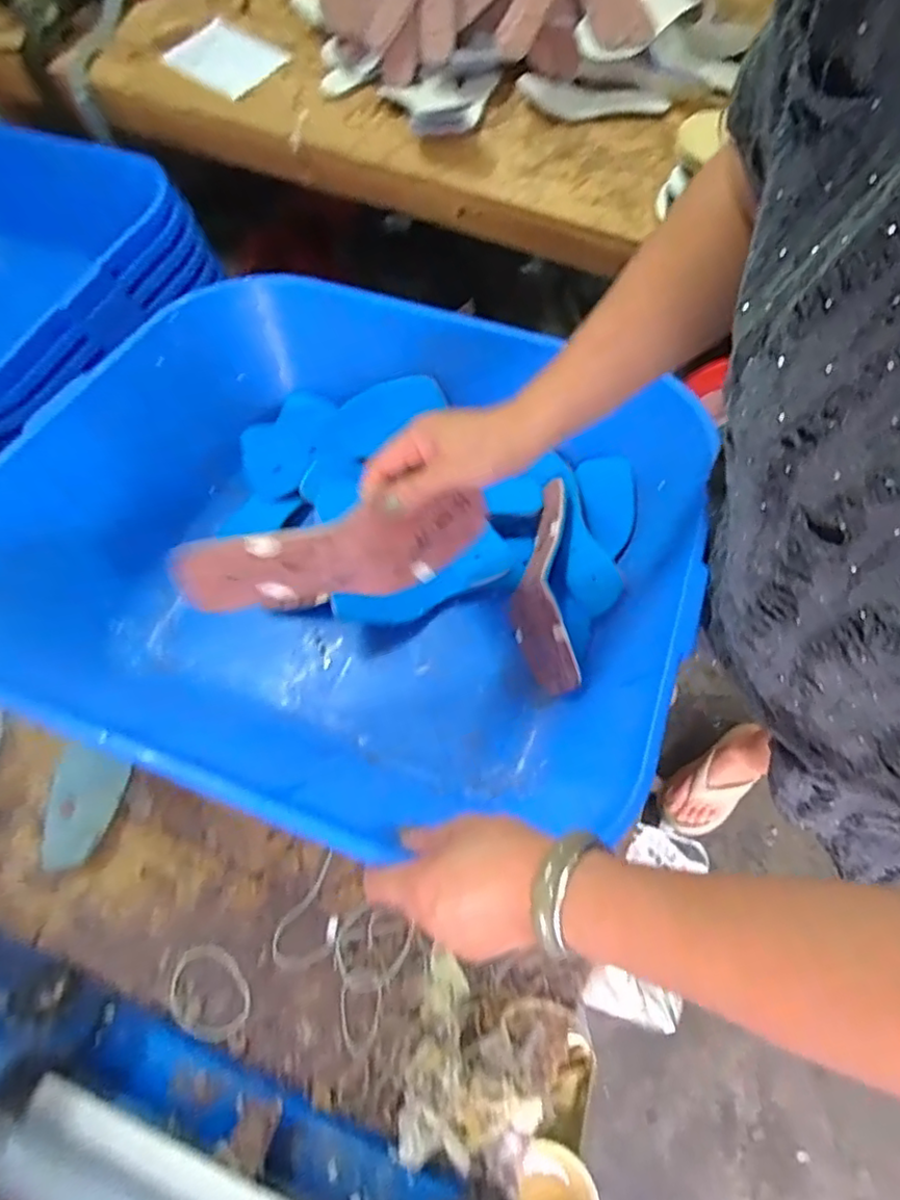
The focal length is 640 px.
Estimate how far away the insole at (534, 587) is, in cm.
65.0
